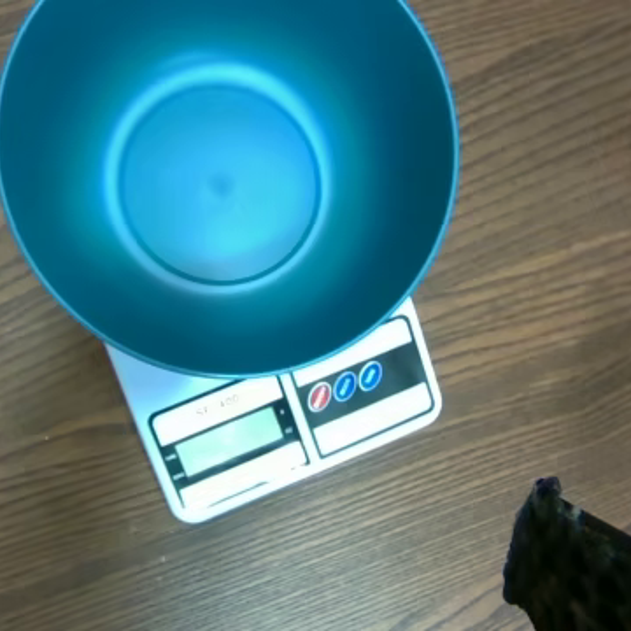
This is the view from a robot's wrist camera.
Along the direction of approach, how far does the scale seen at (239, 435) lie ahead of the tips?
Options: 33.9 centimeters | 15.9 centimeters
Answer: 15.9 centimeters
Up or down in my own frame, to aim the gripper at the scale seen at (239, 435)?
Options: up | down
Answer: down
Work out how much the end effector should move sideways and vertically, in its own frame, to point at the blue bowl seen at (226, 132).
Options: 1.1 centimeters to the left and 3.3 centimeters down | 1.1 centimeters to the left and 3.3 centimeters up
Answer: 1.1 centimeters to the left and 3.3 centimeters up
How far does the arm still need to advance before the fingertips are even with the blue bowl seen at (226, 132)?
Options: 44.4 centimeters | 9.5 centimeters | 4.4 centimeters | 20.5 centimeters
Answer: 20.5 centimeters
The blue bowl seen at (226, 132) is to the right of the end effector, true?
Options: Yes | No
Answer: No
